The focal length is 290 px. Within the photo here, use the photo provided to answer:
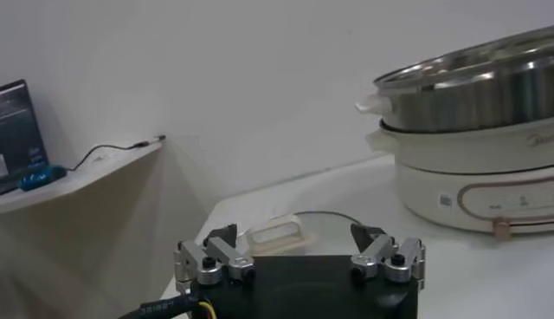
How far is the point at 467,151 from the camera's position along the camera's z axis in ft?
1.100

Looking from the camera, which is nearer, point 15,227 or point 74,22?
point 74,22

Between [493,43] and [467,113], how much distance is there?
27.6 cm

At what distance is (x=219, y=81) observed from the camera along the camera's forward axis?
2.408 ft

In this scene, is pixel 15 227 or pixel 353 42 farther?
pixel 15 227

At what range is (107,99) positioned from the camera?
2.488ft

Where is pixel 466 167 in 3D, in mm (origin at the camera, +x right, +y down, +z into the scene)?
(227, 7, 344)

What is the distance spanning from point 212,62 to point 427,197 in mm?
582

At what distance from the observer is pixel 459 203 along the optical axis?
364 mm

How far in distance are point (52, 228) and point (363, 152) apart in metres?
0.959

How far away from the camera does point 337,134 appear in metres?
0.760

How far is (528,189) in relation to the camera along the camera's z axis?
31.8 cm

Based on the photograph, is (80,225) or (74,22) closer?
(74,22)

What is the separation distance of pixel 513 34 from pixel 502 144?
548 mm

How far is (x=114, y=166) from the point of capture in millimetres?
589

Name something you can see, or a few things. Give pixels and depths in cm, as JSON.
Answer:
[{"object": "steamer", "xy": [472, 95], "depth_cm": 30.9}]

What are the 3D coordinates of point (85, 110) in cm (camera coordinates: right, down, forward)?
(-53.1, -14.1, 76.9)

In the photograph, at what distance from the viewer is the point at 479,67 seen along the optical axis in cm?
29.9
